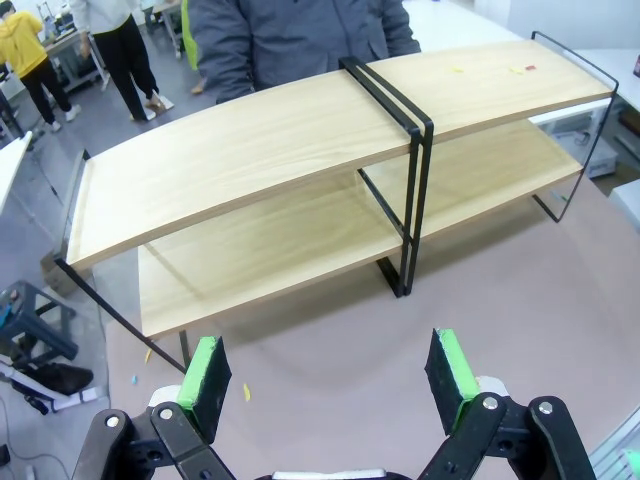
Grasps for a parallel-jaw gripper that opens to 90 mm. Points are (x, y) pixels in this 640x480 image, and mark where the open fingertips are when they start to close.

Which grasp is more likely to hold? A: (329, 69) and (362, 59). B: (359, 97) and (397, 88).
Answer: B

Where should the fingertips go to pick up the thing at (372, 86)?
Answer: [[362, 105], [413, 99]]

